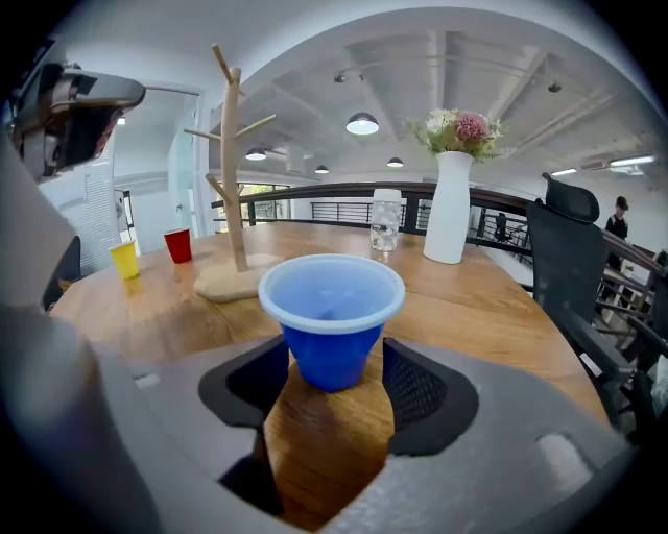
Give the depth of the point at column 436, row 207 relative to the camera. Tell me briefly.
About 29 cm from the camera.
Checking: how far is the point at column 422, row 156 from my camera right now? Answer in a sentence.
I'd say 464 cm.
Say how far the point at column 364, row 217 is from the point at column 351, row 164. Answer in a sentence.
That's roughly 231 cm.
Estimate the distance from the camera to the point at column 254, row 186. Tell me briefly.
Depth: 541 cm.
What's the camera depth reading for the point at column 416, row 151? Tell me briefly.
About 461 cm from the camera.
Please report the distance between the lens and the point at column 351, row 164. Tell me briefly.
588 cm, roughly.
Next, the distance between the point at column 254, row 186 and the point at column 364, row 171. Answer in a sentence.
It's about 442 cm.
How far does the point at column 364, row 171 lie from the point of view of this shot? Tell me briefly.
584 cm or so.
